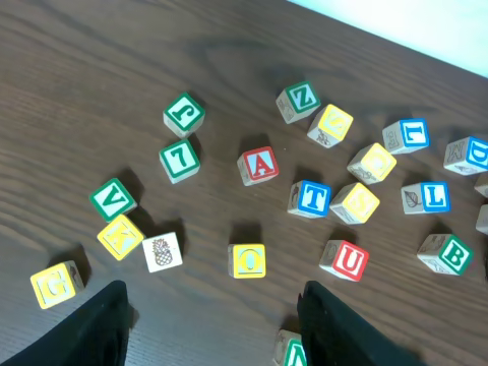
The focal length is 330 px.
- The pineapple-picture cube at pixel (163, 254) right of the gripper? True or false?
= False
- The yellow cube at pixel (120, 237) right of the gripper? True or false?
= False
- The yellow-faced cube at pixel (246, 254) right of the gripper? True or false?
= True
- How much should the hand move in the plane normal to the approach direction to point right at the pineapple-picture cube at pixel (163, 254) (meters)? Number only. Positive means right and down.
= (-0.04, 0.11)
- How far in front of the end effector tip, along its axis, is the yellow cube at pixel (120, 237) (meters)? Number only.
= 0.17
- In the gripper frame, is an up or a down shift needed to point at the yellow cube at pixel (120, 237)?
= down
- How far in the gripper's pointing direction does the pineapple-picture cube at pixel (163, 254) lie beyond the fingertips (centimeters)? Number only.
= 16
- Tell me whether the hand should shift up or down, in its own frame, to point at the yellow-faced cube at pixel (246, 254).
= down
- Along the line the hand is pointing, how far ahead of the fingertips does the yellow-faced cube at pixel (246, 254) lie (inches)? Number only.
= 7
